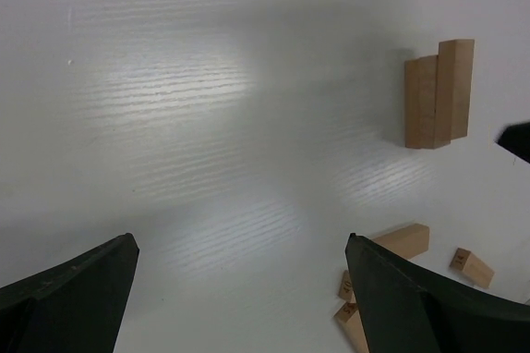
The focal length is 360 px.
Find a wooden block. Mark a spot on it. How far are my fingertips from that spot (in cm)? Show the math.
Where the fingertips would meet: pixel (239, 244), depth ≈ 14.9 cm
Wooden block: pixel (456, 53), depth ≈ 26.8 cm
Forward = object depth − fingertip depth = 26.8 − 14.9 = 11.9 cm
Right of the fingertips ≈ 15.7 cm
Down from the fingertips ≈ -12.8 cm
Distance = √(forward² + right² + down²) = √(11.9² + 15.7² + (-12.8)²) = 23.5 cm
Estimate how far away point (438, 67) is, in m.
0.281
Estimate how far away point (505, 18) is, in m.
0.364
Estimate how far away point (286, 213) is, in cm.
26.6
